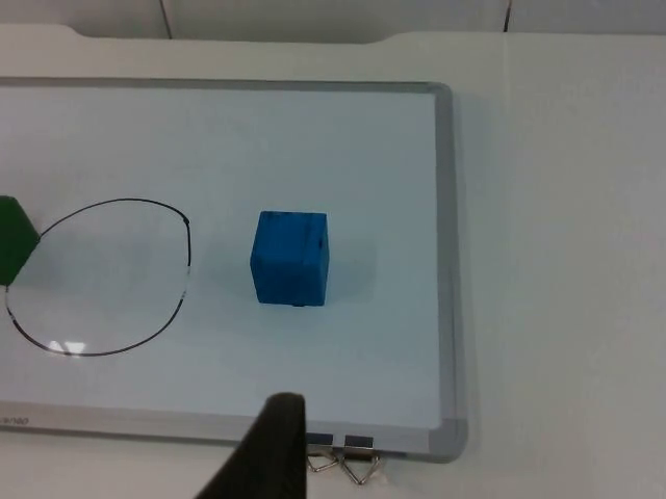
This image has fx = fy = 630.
Query: Would the blue cube make it through a 70 mm-wide passage?
Result: yes
Query: Depth reading at the blue cube? Report lengths in mm.
Result: 432 mm
